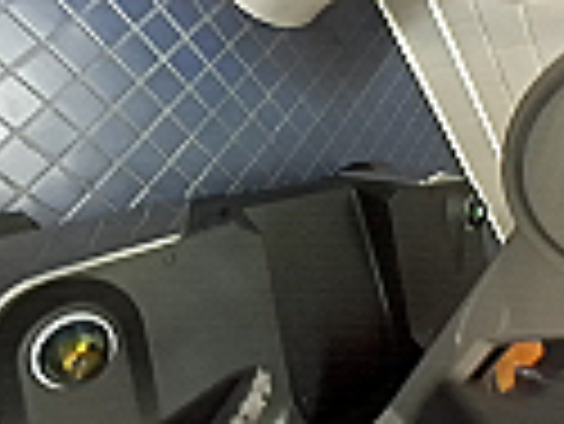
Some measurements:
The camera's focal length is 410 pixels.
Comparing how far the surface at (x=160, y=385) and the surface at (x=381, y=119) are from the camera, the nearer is the surface at (x=160, y=385).
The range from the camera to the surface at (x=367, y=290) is 0.51 meters.
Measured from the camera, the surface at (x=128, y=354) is 0.32 meters away.
